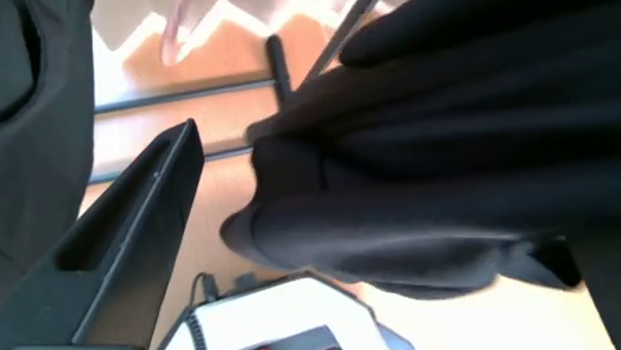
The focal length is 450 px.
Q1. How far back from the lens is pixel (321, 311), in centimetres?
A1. 90.8 centimetres

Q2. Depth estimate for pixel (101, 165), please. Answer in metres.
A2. 1.070 metres

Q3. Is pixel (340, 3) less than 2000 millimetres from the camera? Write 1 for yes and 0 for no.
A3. 1

